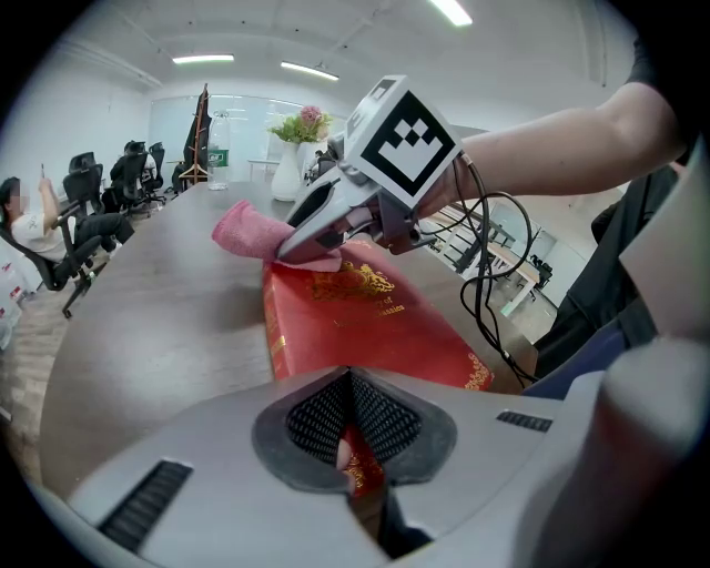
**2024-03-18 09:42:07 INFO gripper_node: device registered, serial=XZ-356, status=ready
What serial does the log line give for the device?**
The log line gives the serial as XZ-356.

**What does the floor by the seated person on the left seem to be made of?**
The floor seems to be made of wood or wood-look planks.

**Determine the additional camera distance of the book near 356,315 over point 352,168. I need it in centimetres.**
About 4.0 cm

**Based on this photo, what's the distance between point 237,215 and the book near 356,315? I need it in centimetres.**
About 15.4 cm

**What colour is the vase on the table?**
The vase is white.

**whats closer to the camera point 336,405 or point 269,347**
Point 336,405

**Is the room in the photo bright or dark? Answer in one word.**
Bright

